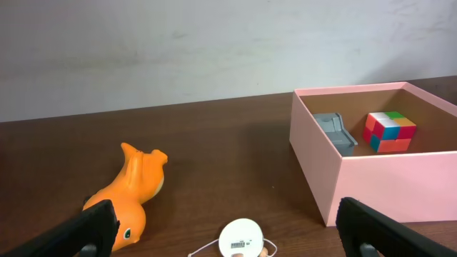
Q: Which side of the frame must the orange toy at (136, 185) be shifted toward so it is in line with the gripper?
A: right
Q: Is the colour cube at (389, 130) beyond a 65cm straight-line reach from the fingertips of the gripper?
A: no
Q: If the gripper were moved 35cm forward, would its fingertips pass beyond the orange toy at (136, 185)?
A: yes
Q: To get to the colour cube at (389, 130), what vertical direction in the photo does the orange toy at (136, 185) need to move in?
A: up
